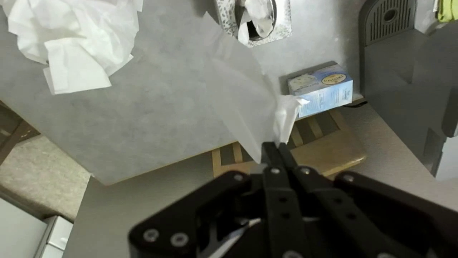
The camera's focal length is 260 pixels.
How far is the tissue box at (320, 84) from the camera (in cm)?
62.1
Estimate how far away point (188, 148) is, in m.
0.809
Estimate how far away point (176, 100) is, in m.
0.681
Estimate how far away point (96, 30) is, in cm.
45.4
